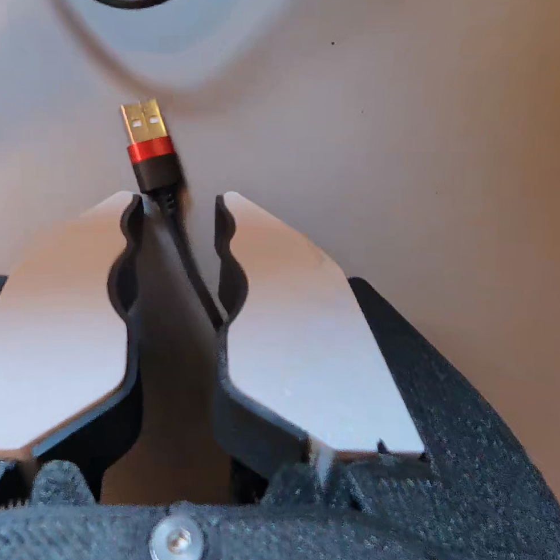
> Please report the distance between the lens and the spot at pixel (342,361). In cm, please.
About 8.3 cm.
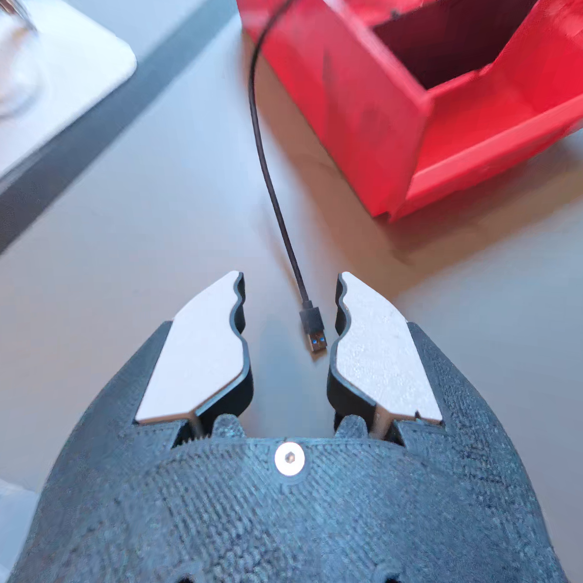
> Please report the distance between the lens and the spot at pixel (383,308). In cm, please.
About 9.9 cm.
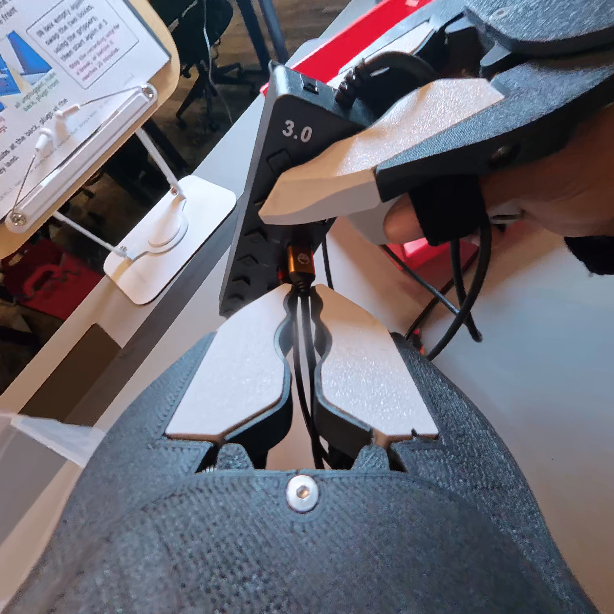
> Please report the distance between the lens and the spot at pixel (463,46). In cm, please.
About 10.6 cm.
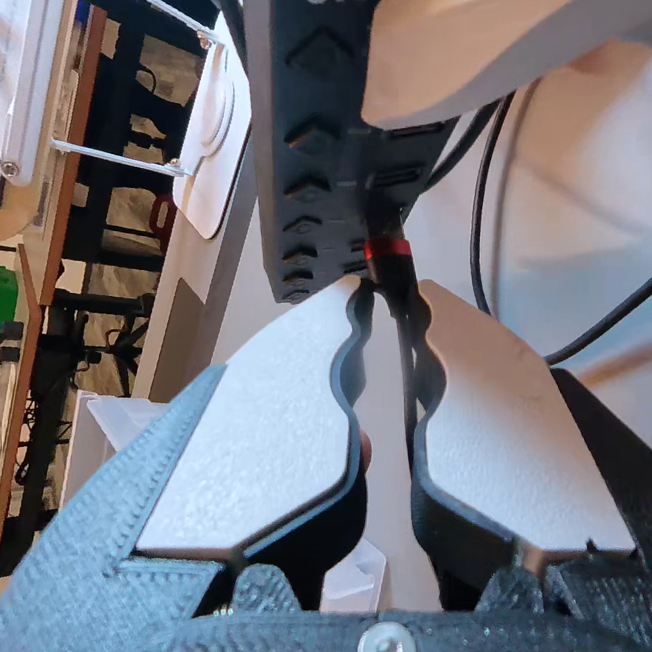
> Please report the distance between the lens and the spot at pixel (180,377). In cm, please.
About 54.1 cm.
